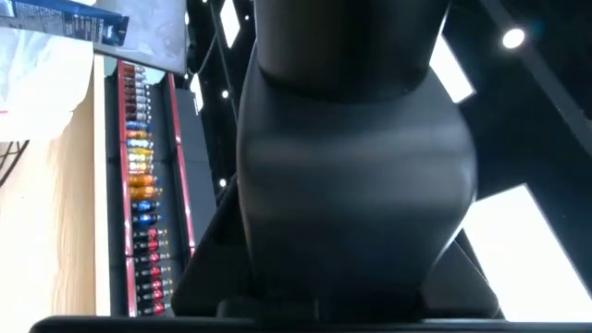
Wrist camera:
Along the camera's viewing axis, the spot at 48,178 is 59.5 cm out.
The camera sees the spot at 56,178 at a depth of 60.1 cm.
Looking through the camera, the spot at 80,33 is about 43.8 cm away.
